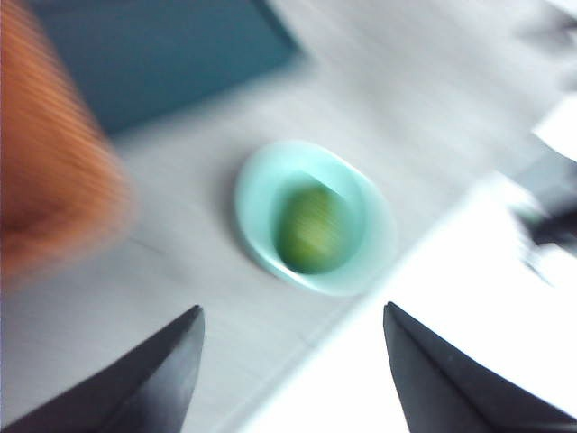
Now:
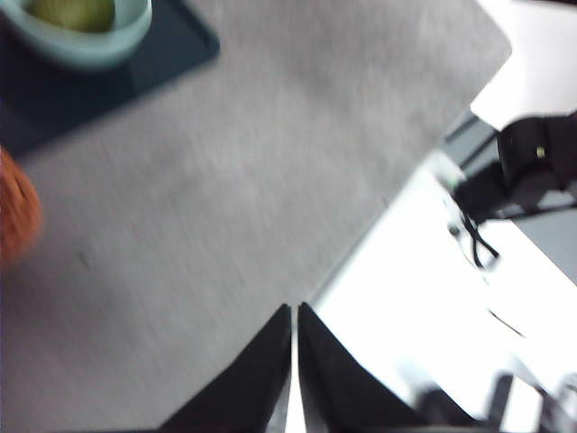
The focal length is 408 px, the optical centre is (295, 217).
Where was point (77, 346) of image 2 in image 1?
hidden
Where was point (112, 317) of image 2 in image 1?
hidden
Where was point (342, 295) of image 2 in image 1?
hidden
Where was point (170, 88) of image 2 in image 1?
[248, 94]
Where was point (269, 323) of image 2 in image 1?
on the gripper
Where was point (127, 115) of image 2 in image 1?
[206, 117]
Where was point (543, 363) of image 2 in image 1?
out of view
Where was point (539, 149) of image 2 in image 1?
out of view
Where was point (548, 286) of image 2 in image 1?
out of view
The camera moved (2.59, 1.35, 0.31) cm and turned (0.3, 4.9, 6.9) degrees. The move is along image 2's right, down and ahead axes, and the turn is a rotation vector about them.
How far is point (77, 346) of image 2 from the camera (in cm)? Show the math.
In image 1: hidden, so can't triangulate
Depth by eye ≈ 28.3 cm
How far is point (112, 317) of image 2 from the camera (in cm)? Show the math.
In image 1: hidden, so can't triangulate
Depth by eye ≈ 30.0 cm
